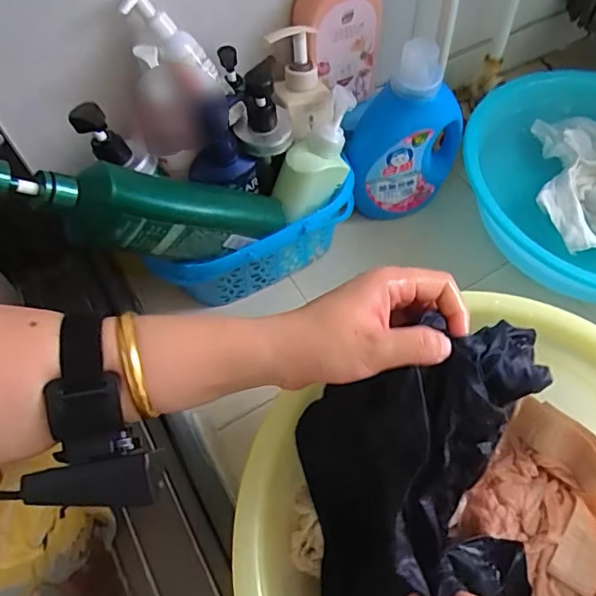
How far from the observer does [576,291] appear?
0.619 meters

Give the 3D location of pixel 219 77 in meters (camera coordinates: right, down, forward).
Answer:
(-0.075, -0.221, 0.533)

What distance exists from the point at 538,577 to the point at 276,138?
47.1 cm

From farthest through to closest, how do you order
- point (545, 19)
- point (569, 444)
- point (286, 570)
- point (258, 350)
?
point (545, 19), point (569, 444), point (286, 570), point (258, 350)

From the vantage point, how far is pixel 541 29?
815mm

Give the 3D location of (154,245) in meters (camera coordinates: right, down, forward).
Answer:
(-0.128, -0.049, 0.506)

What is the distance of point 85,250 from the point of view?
0.636 meters

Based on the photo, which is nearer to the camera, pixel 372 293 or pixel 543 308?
pixel 372 293

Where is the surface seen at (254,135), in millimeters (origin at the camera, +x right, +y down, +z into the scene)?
(-42, -168, 548)

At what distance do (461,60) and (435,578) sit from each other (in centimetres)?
71.2

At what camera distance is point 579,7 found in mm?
740

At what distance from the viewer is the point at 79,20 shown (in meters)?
0.471

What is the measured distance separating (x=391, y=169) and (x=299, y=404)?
328 mm

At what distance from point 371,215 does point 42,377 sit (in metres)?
0.501

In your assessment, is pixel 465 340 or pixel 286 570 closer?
pixel 465 340

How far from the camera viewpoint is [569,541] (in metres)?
0.455

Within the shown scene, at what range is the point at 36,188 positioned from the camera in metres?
0.436

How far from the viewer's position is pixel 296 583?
17.78 inches

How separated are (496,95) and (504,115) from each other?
3.0 cm

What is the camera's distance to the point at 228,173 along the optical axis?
0.565 meters

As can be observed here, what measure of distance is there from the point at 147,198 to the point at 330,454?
0.265 metres

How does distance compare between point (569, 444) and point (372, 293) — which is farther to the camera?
point (569, 444)

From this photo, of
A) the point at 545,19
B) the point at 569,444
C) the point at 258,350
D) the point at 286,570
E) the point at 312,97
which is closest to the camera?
the point at 258,350
